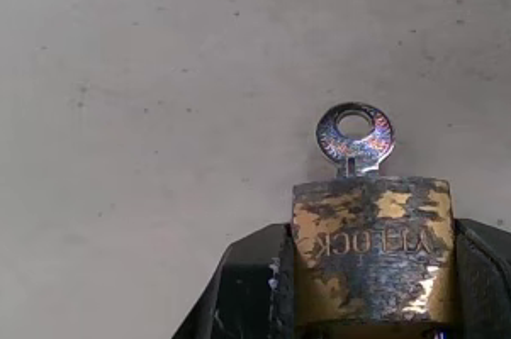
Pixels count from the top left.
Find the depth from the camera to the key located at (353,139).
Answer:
109 millimetres
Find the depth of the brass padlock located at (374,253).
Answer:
92 millimetres
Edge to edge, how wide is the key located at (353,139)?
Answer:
11 millimetres
